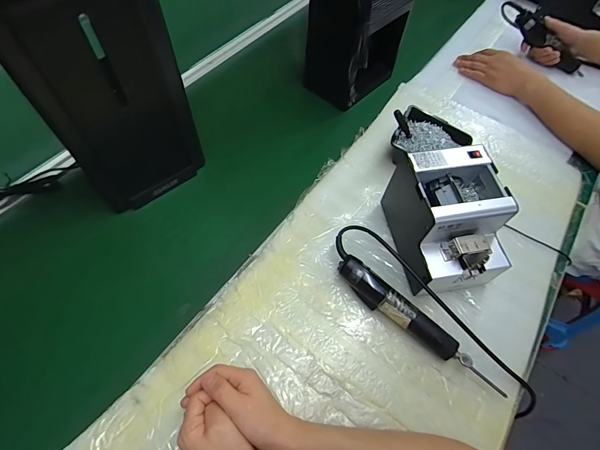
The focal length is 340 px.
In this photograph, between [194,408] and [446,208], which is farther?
[446,208]

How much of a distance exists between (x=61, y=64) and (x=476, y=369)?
657 mm

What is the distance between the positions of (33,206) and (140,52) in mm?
385

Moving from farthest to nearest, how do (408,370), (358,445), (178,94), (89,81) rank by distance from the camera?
(178,94) → (408,370) → (89,81) → (358,445)

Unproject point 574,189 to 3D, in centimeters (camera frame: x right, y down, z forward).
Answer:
(53.9, -6.9, 67.3)

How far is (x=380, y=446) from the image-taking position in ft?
1.271

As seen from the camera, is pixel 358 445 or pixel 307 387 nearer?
pixel 358 445

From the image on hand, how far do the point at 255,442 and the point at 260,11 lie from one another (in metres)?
1.111

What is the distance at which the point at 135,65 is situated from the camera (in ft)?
1.496

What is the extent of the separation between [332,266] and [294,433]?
25.0cm

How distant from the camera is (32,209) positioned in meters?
0.630

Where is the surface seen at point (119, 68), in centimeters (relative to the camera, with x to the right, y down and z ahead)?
(-23.5, -20.3, 44.4)

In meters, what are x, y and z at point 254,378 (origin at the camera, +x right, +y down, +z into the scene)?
(-0.055, 0.186, 0.413)

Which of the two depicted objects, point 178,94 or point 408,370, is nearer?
point 408,370

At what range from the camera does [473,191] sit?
539mm

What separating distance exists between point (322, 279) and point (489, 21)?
98.6 cm

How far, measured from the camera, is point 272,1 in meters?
1.046

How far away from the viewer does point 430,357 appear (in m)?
0.497

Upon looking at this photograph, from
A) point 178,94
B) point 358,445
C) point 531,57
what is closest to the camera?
point 358,445

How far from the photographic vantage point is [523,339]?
1.711 feet

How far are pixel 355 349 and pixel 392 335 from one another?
0.200 ft

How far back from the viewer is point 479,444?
44.3 centimetres

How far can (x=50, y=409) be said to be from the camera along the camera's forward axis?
58.1 centimetres
